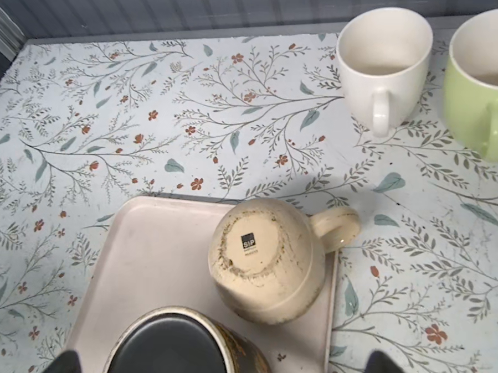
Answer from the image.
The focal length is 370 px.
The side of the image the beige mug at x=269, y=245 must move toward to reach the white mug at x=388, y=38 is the right.
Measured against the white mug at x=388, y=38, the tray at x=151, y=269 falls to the left in the image.
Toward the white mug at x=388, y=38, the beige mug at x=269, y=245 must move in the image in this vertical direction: up.
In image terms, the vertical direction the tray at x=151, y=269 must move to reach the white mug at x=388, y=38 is up.
